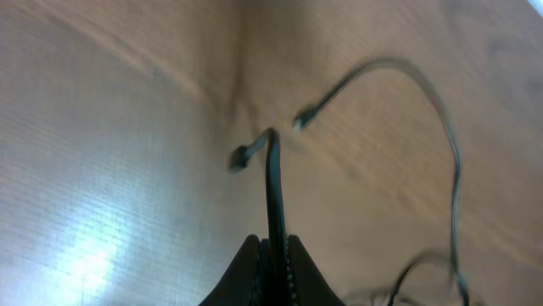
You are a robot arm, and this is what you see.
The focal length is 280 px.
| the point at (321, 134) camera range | 29.6 centimetres |
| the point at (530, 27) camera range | 39.7 centimetres |
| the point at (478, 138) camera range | 37.9 centimetres |
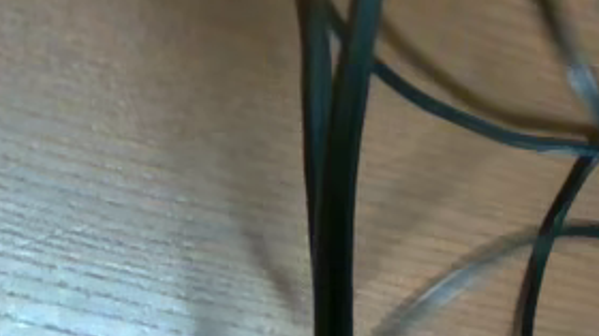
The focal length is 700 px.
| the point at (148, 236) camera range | 21.0 centimetres |
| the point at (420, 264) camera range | 23.1 centimetres |
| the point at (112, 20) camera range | 20.0 centimetres |
